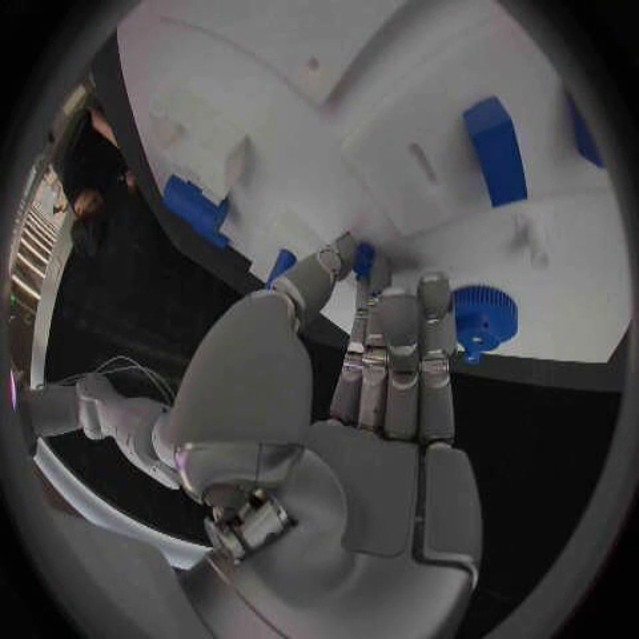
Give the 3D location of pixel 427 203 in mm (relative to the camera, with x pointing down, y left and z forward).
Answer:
(-40, -45, 64)

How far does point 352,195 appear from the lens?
0.09 meters

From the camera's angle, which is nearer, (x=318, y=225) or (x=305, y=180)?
(x=305, y=180)

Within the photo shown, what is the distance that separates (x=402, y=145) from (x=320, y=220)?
0.07 metres

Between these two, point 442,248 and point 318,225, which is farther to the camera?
point 318,225

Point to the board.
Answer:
(265, 81)

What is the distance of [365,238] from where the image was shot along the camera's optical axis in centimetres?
11.0

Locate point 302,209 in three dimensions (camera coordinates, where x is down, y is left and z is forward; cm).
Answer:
(-5.8, 1.3, 11.1)

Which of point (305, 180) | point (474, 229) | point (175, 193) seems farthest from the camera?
point (175, 193)

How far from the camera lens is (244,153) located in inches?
3.40

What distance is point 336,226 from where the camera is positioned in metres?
0.11

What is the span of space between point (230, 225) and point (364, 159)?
6.28 inches

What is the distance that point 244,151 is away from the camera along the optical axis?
0.08 m

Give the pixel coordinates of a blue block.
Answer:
(497,151)

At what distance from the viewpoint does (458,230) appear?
71 millimetres

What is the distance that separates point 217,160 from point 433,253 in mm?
125

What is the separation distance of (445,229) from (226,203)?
0.553ft

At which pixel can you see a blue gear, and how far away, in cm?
(482, 316), 9.1 cm

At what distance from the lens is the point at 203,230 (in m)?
0.15

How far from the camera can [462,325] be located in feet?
0.35
